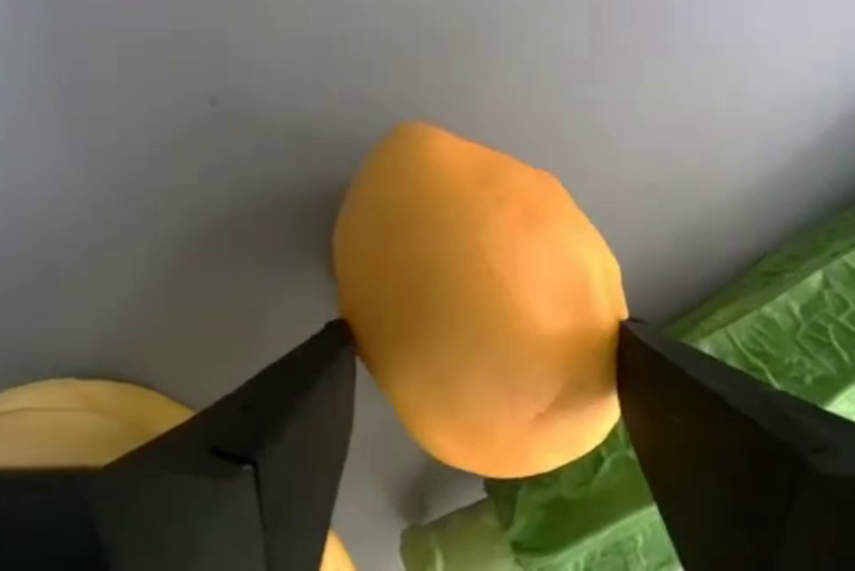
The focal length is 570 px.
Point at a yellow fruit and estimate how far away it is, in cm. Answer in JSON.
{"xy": [477, 266], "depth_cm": 8.8}
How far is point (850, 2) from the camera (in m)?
0.161
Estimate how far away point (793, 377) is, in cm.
14.3
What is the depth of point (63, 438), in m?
0.098
